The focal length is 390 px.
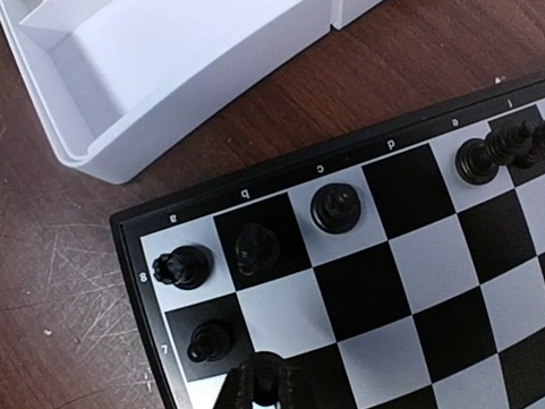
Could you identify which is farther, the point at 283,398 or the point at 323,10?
the point at 323,10

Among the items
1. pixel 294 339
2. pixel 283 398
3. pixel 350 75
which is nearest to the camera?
pixel 283 398

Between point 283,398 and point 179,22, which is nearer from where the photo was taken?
point 283,398

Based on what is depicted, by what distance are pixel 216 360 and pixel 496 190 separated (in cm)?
13.6

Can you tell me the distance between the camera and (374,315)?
0.471ft

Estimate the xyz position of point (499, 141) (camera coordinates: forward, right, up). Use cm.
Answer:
(11.6, 7.9, 2.1)

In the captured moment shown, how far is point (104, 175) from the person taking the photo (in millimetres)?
155

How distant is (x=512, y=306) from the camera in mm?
138

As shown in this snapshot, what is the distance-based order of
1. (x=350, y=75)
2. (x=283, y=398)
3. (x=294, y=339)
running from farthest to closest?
(x=350, y=75)
(x=294, y=339)
(x=283, y=398)

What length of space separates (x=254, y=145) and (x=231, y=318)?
7.7 centimetres

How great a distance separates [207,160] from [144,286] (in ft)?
0.209

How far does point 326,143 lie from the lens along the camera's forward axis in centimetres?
15.6

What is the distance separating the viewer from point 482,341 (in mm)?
137

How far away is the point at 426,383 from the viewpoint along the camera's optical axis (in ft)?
0.450

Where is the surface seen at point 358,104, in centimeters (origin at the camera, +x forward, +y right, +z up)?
(17.3, 4.0, 4.6)

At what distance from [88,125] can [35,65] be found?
0.043m

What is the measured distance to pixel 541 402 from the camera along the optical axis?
0.425 ft

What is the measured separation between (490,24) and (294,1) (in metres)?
0.119

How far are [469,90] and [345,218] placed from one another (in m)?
0.099

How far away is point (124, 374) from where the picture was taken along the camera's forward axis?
16.3cm

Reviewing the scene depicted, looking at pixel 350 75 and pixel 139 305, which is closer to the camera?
pixel 139 305

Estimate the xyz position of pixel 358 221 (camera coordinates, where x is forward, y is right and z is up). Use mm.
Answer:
(149, 34, -7)

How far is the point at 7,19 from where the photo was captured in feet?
0.507
